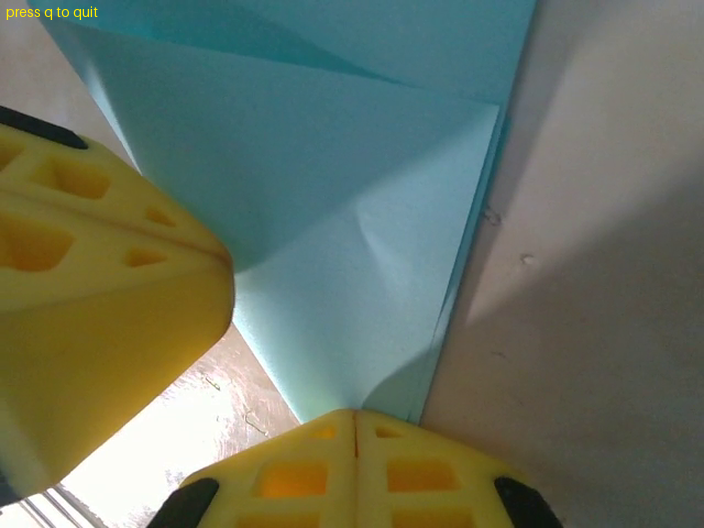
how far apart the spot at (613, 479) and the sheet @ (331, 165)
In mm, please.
68 mm.

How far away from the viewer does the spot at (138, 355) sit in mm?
62 mm.

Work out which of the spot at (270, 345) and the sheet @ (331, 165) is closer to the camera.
The sheet @ (331, 165).

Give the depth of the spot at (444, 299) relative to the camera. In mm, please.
73 mm.

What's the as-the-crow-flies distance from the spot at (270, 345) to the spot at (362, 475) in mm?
42 mm.

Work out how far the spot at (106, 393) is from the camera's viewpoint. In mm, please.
60 mm.

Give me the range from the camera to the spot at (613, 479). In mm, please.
68 mm.

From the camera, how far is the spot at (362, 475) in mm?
65 mm.

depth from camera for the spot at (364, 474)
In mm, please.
65 mm.

